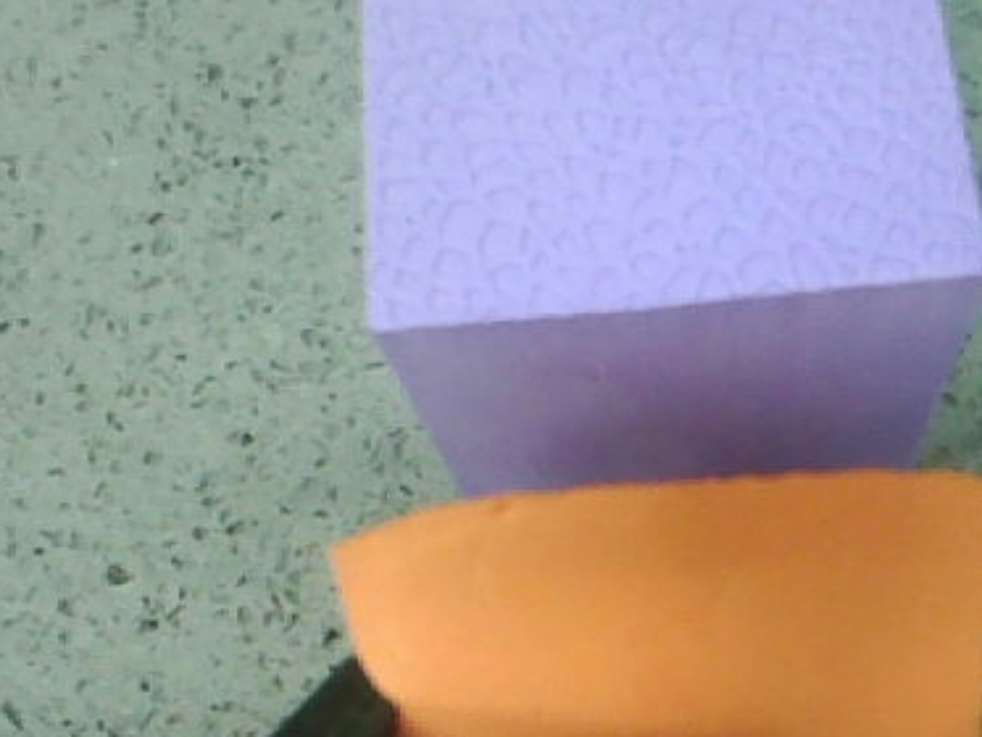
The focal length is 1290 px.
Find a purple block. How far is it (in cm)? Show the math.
Location: (683, 246)
Endpoints: (369, 182), (969, 170)
Apparent size = √((969 − 369)² + (182 − 170)²) = 600 px
Actual size ≈ 6.0 cm
Depth = focal length × actual size ÷ apparent size = 1290 × 6.0 ÷ 600 = 12.9 cm
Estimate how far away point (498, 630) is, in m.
0.10
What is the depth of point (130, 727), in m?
0.17
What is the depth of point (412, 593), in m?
0.11
